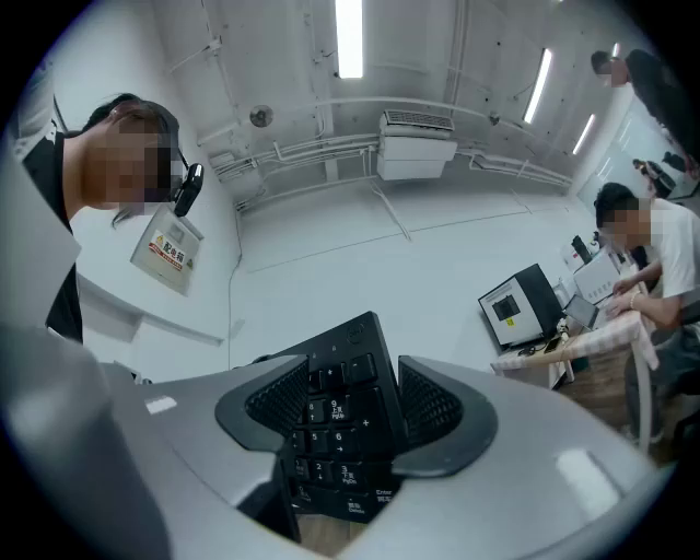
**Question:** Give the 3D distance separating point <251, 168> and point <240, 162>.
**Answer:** ~5.3 centimetres

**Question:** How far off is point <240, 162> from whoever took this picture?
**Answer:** ~40.1 centimetres

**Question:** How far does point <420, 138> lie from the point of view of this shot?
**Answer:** ~34.8 centimetres

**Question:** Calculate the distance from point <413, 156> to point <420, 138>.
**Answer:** ~6.2 centimetres

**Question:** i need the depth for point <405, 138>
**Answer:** ~35.2 centimetres

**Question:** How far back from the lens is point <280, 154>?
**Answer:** ~39.0 centimetres

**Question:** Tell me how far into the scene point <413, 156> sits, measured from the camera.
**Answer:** ~36.7 centimetres

